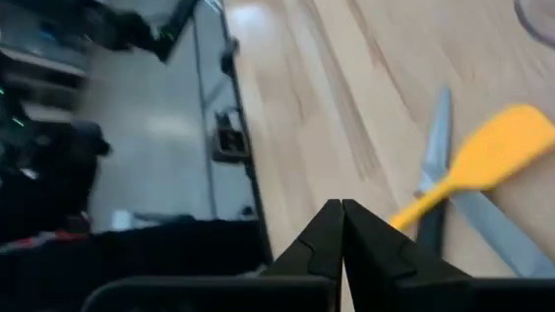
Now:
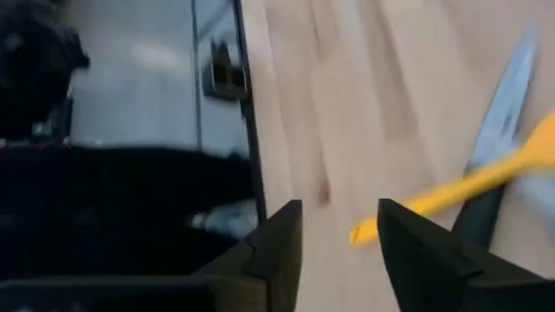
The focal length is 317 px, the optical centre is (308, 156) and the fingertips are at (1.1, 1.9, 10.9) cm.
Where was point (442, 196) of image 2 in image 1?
[403, 216]
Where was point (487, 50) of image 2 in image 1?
[419, 103]
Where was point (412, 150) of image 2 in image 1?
[379, 186]
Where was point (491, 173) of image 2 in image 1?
[433, 193]
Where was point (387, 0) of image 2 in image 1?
[346, 69]
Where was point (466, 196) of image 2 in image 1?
[419, 213]
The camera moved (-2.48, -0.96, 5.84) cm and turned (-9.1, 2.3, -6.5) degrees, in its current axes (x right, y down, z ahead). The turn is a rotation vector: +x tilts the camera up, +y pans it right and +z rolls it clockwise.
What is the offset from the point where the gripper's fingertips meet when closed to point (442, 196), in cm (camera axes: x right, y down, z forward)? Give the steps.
In image 1: (403, 216)
Lens distortion: small
Without the rotation = (403, 216) rotated by (9.1, -2.3, 6.5) degrees = (383, 174)
Shift in x = 383 - 442 = -59 px
Pixels from centre = 383 - 308 = 75 px
Depth = (focal length × move right - pixels from centre × move ahead) / shift = (317 × (-2.48) - 75 × 5.84) / (-59) = (-786.16 - 438) / (-59) = -1224.16 / (-59) = 20.7 cm
Right of the camera = (x - centre x) × depth / focal length = (442 - 308) × 20.7 / 317 = 8.8 cm
Down from the camera = (y - centre y) × depth / focal length = (196 - 156) × 20.7 / 317 = 2.6 cm
Offset = (right, down, depth) - fingertips = (8.8, 2.6, 20.7) - (1.1, 1.9, 10.9) = (7.7, 0.7, 9.8) cm
Between the fingers? no
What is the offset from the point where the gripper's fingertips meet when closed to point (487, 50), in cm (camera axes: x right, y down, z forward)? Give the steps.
In image 1: (419, 103)
Lens distortion: small
Without the rotation = (419, 103) rotated by (9.1, -2.3, 6.5) degrees = (417, 63)
Shift in x = 417 - 487 = -70 px
Pixels from centre = 417 - 308 = 109 px
Depth = (focal length × move right - pixels from centre × move ahead) / shift = (317 × (-2.48) - 109 × 5.84) / (-70) = (-786.16 - 636.56) / (-70) = -1422.72 / (-70) = 20.3 cm
Right of the camera ≈ 11.6 cm
Down from the camera ≈ -6.9 cm
Offset = (right, down, depth) - fingertips = (11.6, -6.9, 20.3) - (1.1, 1.9, 10.9) = (10.5, -8.8, 9.4) cm
Between the fingers? no
